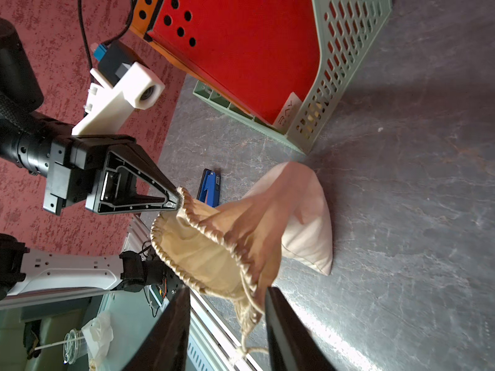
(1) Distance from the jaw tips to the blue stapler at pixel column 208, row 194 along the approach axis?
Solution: 39.4 cm
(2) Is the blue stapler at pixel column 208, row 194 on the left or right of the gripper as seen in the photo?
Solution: Left
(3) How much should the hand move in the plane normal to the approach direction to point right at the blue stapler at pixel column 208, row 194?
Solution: 4.4 cm left; 17.3 cm down
